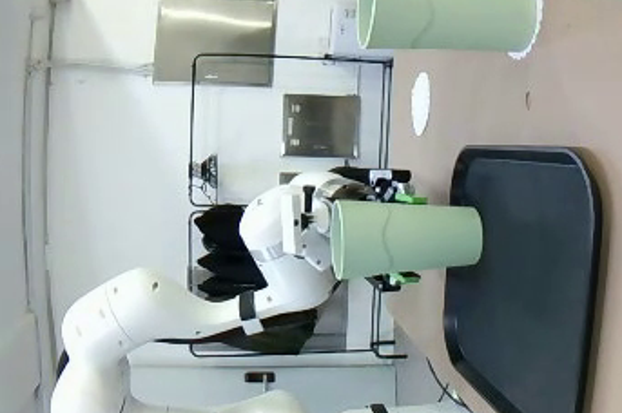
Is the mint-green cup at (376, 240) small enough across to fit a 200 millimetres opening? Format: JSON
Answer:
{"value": true}
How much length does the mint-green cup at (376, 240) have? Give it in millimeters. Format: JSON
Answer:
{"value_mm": 166}
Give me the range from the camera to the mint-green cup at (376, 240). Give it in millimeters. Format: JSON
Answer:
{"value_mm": 698}
